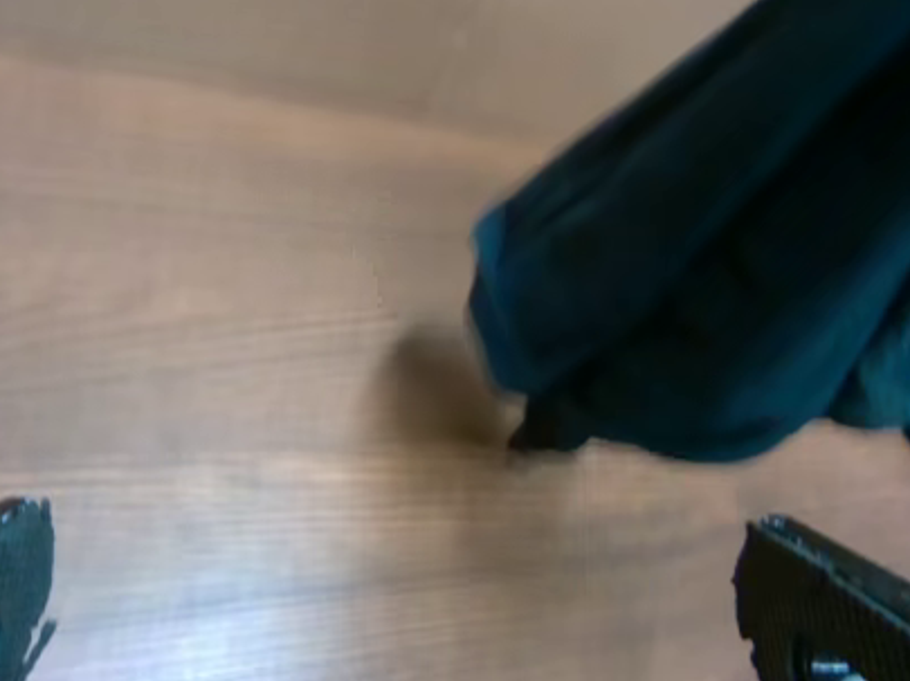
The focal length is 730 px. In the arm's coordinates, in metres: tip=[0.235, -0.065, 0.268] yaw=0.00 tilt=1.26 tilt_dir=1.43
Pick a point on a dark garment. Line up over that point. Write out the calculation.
Dark garment: pixel (724, 257)
Where the gripper would land: below the picture
Error right in the picture ≈ 0.160 m
Error up in the picture ≈ 0.164 m
Picture right, in the arm's axes = (cos(yaw), sin(yaw)) = (cos(0.00), sin(0.00)) = (1.000, 0.000)
Picture up, in the arm's axes = (-sin(yaw), cos(yaw)) = (0.000, 1.000)
Move = error right * picture right + error up * picture up = 0.160 * (1.000, 0.000) + 0.164 * (0.000, 1.000) = (0.160, 0.164) m
Goal = tip + move = (0.235, -0.065) + (0.160, 0.164) = (0.395, 0.099) m
Distance to move = sqrt(0.160^2 + 0.164^2) = 0.229 m
Lined up before the move (within 0.02 m)? 0.229 >= 0.02, so no
